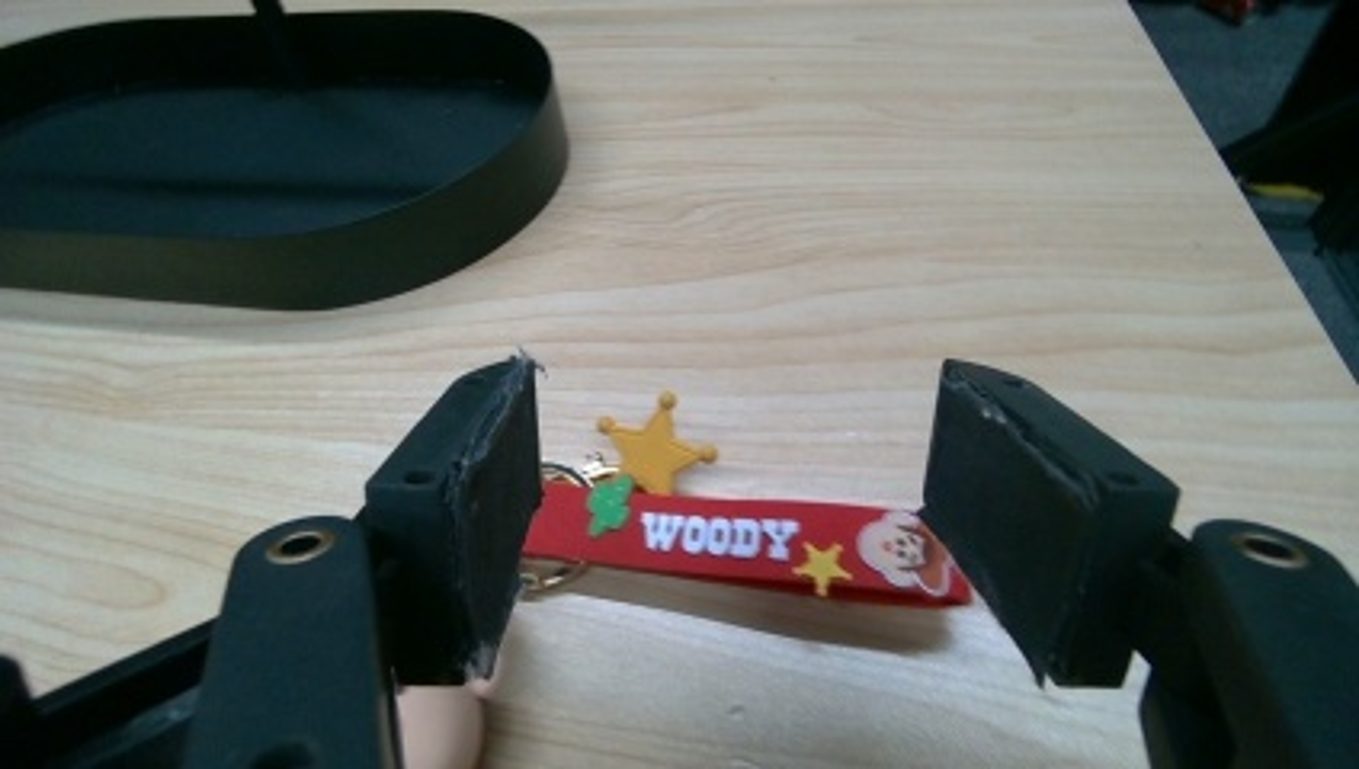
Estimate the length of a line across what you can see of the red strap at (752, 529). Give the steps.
Actual size: about 1.6 cm
Edge pixels: (746, 581), (756, 501)
Apparent size = sqrt((756 - 746)^2 + (581 - 501)^2) = 81 px
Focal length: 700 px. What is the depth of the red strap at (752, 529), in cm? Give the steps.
Distance from the camera = focal length * actual size / apparent size = 700 * 1.6 / 81 = 13.8 cm
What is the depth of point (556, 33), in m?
0.348
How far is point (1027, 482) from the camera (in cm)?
8.1
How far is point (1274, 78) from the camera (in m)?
1.370
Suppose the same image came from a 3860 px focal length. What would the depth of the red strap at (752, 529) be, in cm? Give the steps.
Distance from the camera = focal length * actual size / apparent size = 3860 * 1.6 / 81 = 76.2 cm
